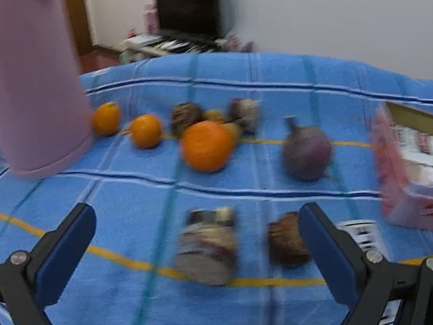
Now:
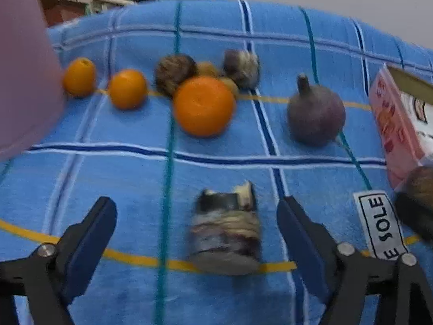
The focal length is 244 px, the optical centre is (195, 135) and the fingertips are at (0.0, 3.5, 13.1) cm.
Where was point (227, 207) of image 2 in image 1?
[206, 221]
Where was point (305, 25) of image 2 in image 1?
[306, 72]
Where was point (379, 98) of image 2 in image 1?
[375, 135]
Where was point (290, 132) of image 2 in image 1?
[283, 169]
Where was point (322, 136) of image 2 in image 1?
[309, 171]
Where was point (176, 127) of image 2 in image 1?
[182, 163]
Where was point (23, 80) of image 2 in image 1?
[59, 115]
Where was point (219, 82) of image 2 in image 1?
[219, 125]
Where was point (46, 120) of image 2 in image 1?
[75, 150]
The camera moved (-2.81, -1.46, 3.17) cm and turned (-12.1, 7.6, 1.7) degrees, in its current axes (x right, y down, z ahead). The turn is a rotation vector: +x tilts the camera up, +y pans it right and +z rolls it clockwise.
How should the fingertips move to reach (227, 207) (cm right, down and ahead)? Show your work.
In image 1: (206, 221)
Lens distortion: small
Without the rotation = (206, 221) rotated by (12.1, -7.6, -1.7) degrees = (175, 167)
Shift in x = 175 − 227 = -52 px
Pixels from centre = 175 − 195 = -20 px
Depth = (focal length × move right − pixels from centre × move ahead) ÷ shift = (244 × (-2.81) − (-20) × 3.17) ÷ (-52) = (-685.64 − (-63.4)) ÷ (-52) = -622.24 ÷ (-52) = 12.0 cm
Right of the camera ≈ 1.6 cm
Down from the camera ≈ 3.7 cm
From the fingertips = (right, down, depth) − fingertips = (1.6, 3.7, 12.0) − (0.0, 3.5, 13.1) = (1.6, 0.2, -1.1) cm
Would closing now pinch that exact spot? yes
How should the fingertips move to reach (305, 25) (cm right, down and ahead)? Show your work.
In image 1: (306, 72)
Lens distortion: too large to triangulate
Depth by eye ≈ 25.3 cm
Right of the camera ≈ 13.4 cm
Down from the camera ≈ -13.3 cm
From the fingertips = (right, down, depth) − fingertips = (13.4, -13.3, 25.3) − (0.0, 3.5, 13.1) = (13.4, -16.8, 12.2) cm
Would closing now pinch that exact spot? no
